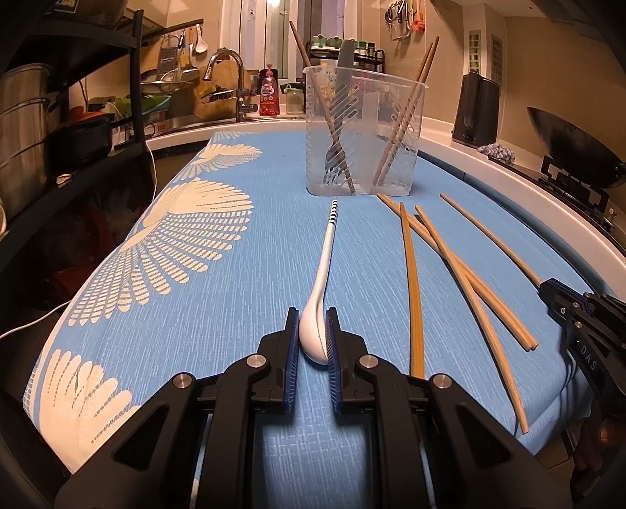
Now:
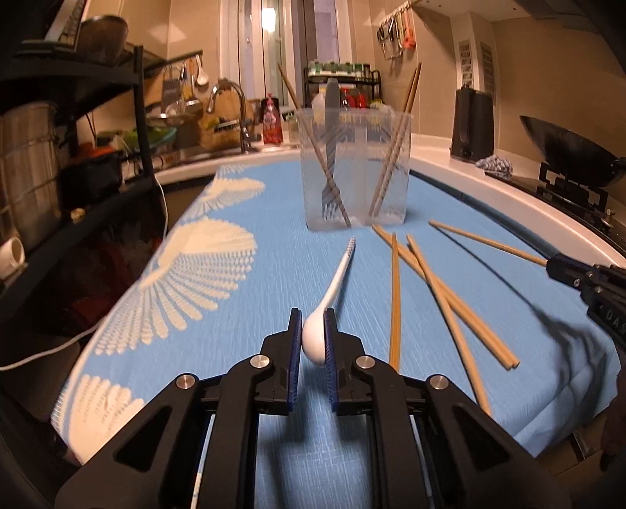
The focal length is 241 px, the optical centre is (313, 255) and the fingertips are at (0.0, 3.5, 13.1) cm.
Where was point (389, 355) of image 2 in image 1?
[410, 329]
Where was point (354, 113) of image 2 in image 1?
[366, 77]
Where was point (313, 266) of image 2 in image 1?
[317, 230]
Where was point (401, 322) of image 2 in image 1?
[419, 294]
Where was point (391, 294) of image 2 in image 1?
[406, 264]
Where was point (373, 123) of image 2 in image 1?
[384, 90]
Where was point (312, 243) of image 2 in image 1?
[315, 207]
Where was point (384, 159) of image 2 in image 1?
[393, 126]
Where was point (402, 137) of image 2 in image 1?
[415, 105]
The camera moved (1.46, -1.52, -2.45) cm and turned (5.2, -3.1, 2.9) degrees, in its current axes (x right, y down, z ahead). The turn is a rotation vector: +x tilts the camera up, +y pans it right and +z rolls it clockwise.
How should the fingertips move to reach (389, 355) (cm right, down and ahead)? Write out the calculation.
Same point in image 1: (410, 329)
Lens distortion: significant, but it mostly cancels in the depth
With the camera's turn undone = (410, 329) rotated by (-5.2, 3.1, -2.9) degrees = (433, 350)
Parallax in x = 433 - 389 = 44 px
Pixels from centre = 433 - 313 = 120 px
Depth = (focal length · move right - pixels from centre · move ahead) / parallax = (241 · 1.46 - 120 · (-2.45)) / 44 = (351.86 - (-294)) / 44 = 645.86 / 44 = 14.7 cm
Right of the camera ≈ 5.1 cm
Down from the camera ≈ 6.8 cm
Offset = (right, down, depth) - fingertips = (5.1, 6.8, 14.7) - (0.0, 3.5, 13.1) = (5.1, 3.3, 1.6) cm
Between the fingers? no
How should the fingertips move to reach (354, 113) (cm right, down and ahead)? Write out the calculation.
Same point in image 1: (366, 77)
Lens distortion: too large to triangulate
Depth by eye ≈ 24.3 cm
Right of the camera ≈ 4.8 cm
Down from the camera ≈ -16.5 cm
Offset = (right, down, depth) - fingertips = (4.8, -16.5, 24.3) - (0.0, 3.5, 13.1) = (4.8, -20.0, 11.2) cm
Between the fingers? no
